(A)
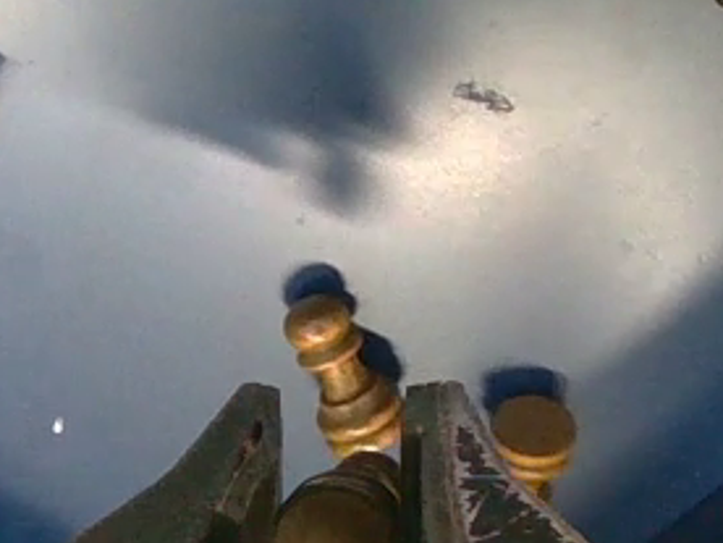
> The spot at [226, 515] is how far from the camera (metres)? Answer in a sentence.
The photo places the spot at [226, 515] at a depth of 0.097 meters.
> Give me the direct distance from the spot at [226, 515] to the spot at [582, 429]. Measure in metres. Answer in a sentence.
The vector from the spot at [226, 515] to the spot at [582, 429] has a length of 0.126 meters.
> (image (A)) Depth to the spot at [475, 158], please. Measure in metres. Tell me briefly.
The depth of the spot at [475, 158] is 0.179 meters.
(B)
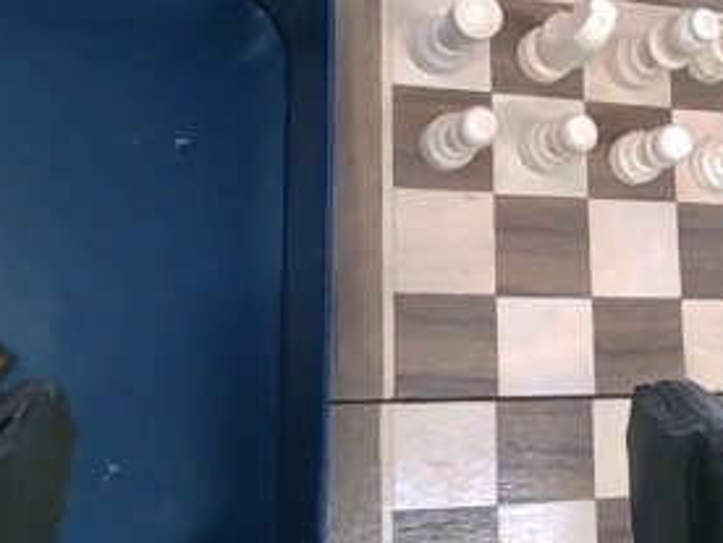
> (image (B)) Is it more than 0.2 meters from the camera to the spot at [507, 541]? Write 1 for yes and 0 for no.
1
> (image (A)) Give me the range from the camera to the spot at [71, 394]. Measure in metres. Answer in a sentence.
The distance between the lens and the spot at [71, 394] is 0.202 meters.
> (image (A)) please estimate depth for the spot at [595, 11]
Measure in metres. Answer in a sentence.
Looking through the camera, the spot at [595, 11] is about 0.166 meters away.
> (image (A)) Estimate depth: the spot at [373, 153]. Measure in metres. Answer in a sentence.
The spot at [373, 153] appears at a camera distance of 0.178 meters.
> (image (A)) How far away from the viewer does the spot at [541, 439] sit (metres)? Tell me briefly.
The depth of the spot at [541, 439] is 0.202 meters.
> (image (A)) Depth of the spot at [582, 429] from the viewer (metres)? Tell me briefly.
The spot at [582, 429] sits 0.211 meters from the camera.
